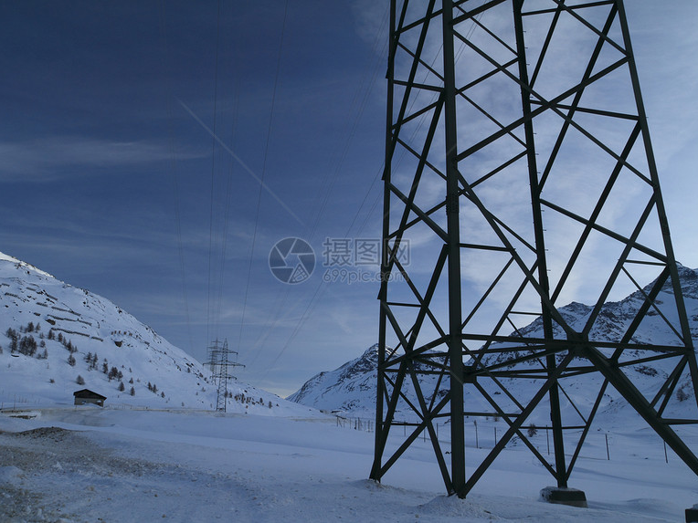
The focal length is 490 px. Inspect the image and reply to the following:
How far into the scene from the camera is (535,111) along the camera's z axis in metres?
9.99

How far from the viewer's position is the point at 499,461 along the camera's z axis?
32254mm

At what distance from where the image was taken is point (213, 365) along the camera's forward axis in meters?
70.3

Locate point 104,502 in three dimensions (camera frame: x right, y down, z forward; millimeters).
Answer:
(-3995, 3943, 7907)

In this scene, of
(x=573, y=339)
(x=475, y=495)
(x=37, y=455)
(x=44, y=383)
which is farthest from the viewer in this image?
(x=44, y=383)

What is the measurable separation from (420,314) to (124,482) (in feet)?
23.5

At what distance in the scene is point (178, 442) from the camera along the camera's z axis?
85.0ft

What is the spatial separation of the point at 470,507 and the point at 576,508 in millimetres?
2227

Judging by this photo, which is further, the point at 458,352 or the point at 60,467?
the point at 60,467

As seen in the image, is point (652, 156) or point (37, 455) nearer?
point (652, 156)

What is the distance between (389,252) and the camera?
12.8m

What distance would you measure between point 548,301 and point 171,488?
832 centimetres

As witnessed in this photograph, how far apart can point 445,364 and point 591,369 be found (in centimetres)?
332

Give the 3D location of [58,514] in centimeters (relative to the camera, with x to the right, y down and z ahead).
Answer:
(-403, 352, 671)

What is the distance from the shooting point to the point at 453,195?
952 cm

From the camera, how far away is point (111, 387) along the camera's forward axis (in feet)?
229

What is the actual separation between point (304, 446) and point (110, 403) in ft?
112

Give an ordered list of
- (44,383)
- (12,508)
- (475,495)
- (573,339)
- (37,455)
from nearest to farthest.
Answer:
(12,508) < (573,339) < (475,495) < (37,455) < (44,383)

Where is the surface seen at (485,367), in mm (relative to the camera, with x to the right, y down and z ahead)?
(2928, 2273, 10526)

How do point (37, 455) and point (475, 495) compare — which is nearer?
point (475, 495)

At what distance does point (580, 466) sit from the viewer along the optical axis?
3111cm

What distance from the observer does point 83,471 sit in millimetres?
11555

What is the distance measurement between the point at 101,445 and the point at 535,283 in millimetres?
21030
